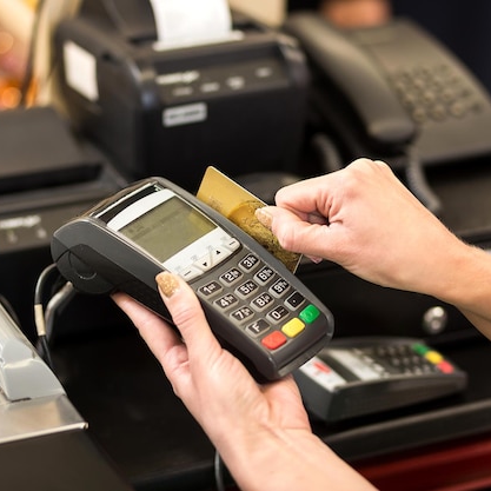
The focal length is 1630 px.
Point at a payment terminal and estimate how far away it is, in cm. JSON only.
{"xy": [205, 265], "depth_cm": 96.0}
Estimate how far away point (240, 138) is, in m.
1.181
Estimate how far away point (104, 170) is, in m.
1.166
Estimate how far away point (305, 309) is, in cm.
95.4
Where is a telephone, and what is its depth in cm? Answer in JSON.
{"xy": [397, 94], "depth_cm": 128.1}
